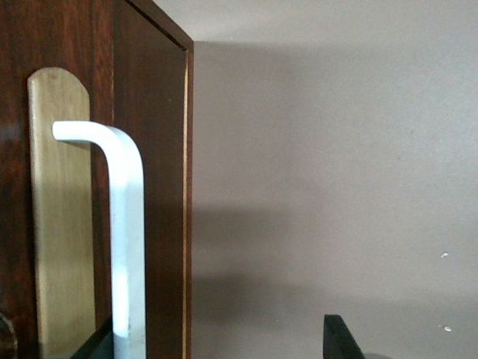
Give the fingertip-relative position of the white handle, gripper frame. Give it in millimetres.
36 millimeters left / 84 millimeters up / 34 millimeters back.
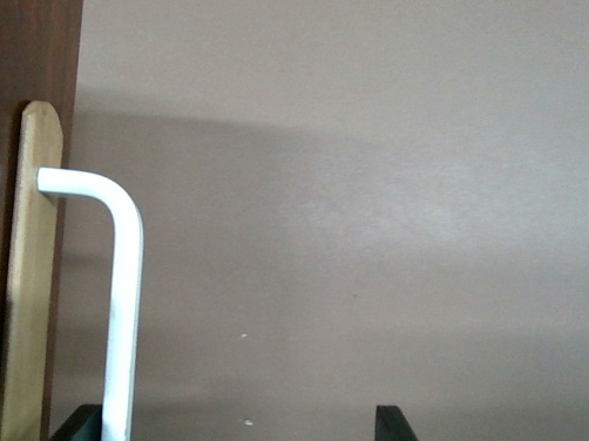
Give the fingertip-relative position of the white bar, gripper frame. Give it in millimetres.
54 millimeters left / 87 millimeters up / 21 millimeters back.
